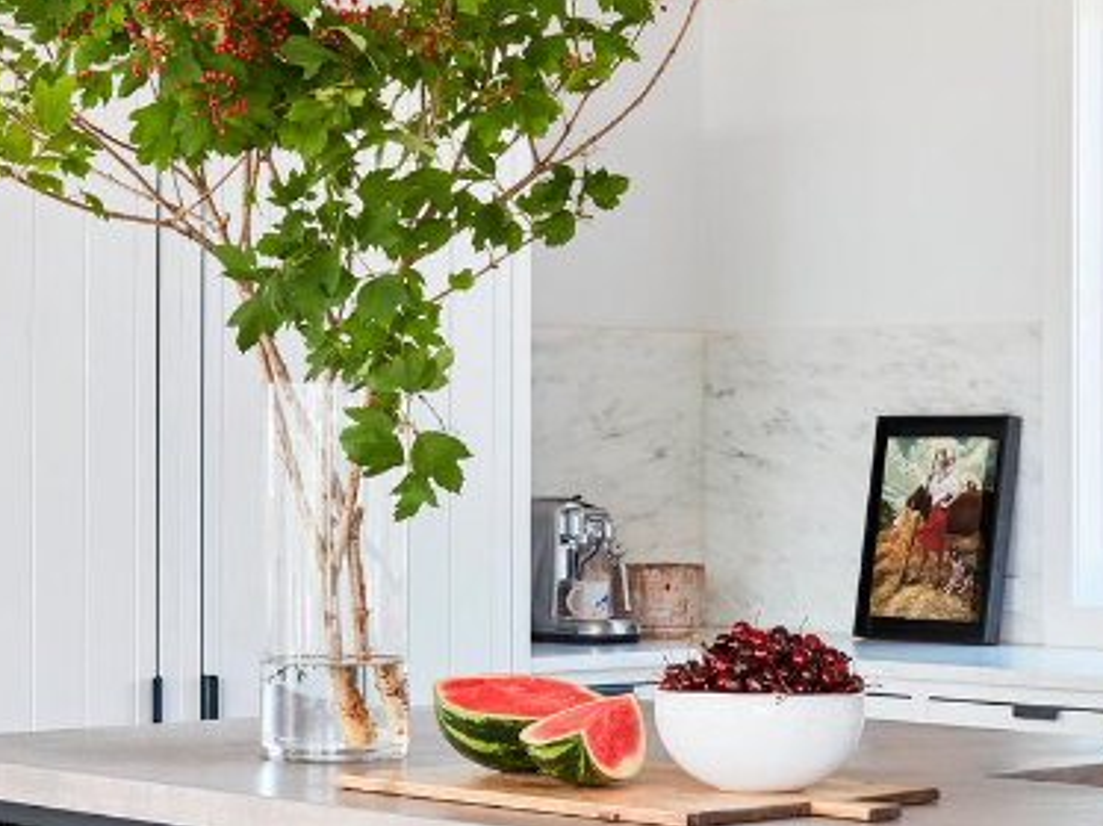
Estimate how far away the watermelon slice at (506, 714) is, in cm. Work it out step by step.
Endpoints: (432, 695), (596, 695)
Physical size ≈ 18.0 cm
Apparent size = 596 - 432 = 164 px
Focal length ≈ 3080 px
Depth = focal length * physical size / apparent size = 3080 * 18.0 / 164 = 338.0 cm
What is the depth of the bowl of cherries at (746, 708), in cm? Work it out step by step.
Endpoints: (652, 708), (865, 708)
Physical size ≈ 21.9 cm
Apparent size = 865 - 652 = 213 px
Depth = focal length * physical size / apparent size = 3080 * 21.9 / 213 = 316.7 cm
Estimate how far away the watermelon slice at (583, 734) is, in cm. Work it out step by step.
Endpoints: (521, 739), (645, 739)
Physical size ≈ 13.3 cm
Apparent size = 645 - 521 = 124 px
Depth = focal length * physical size / apparent size = 3080 * 13.3 / 124 = 330.4 cm
